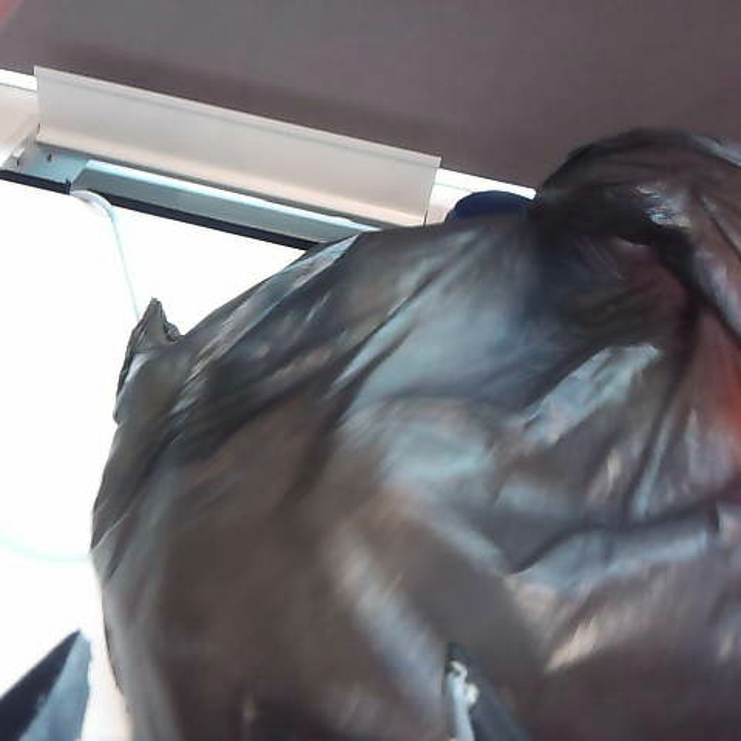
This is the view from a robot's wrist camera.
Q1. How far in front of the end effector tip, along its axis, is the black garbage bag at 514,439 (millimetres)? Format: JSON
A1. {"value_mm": 135}

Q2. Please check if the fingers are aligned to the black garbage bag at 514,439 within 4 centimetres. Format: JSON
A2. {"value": false}

